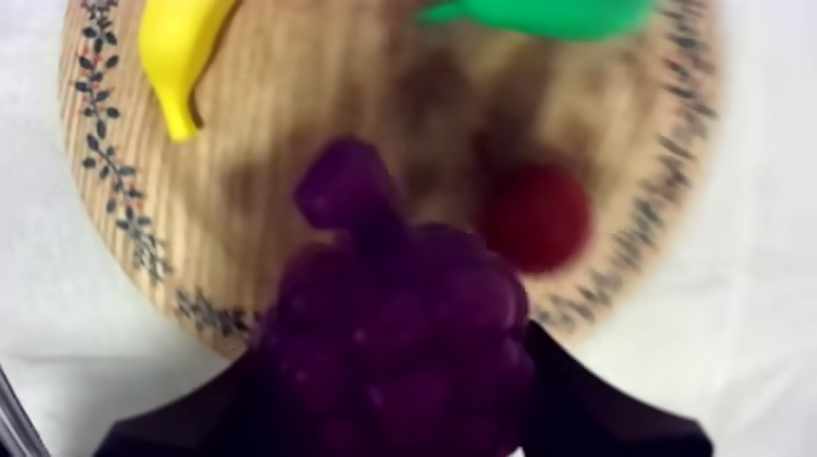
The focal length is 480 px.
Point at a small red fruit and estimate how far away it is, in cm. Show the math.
Location: (535, 216)
Edge pixels: (507, 179), (569, 261)
Size in pixels = √((569 - 507)² + (261 - 179)²) = 103 px
Actual size ≈ 3.9 cm
Distance from the camera = focal length × actual size / size in pixels = 480 × 3.9 / 103 = 18.2 cm
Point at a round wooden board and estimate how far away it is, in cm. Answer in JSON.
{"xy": [243, 120], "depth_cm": 18.0}
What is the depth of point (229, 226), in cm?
19.4
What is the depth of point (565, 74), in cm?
18.4
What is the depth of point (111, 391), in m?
0.228
